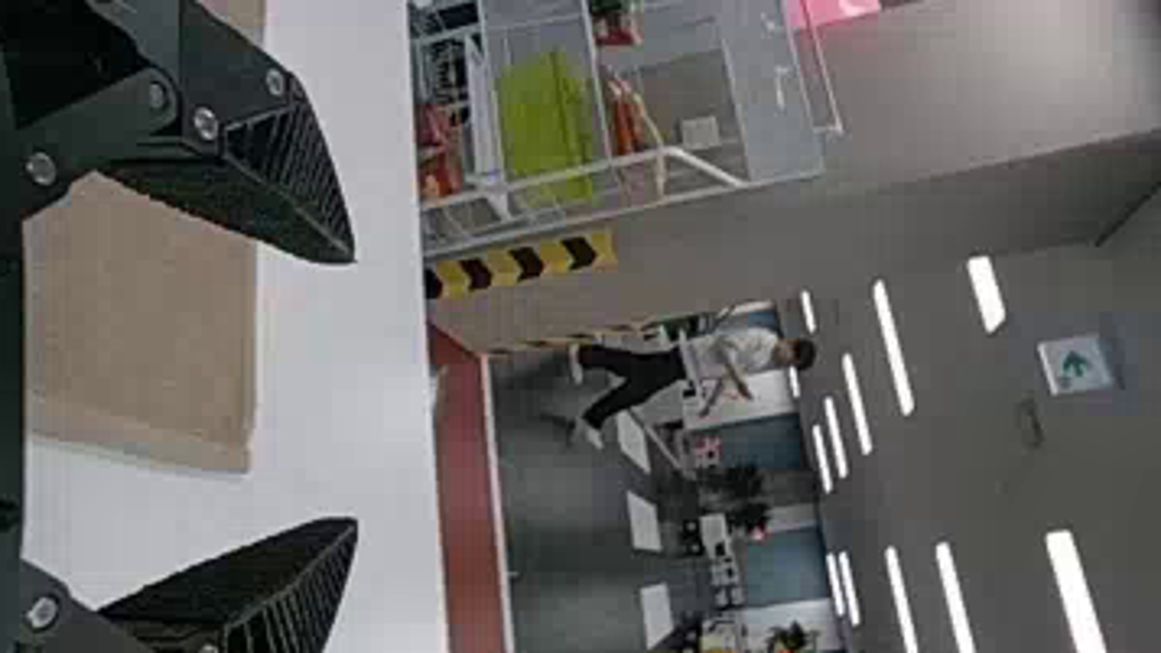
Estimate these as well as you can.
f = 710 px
Input: The sign at (1078, 365) less wide than 0.4 metres?
(a) Yes (b) No
Output: a
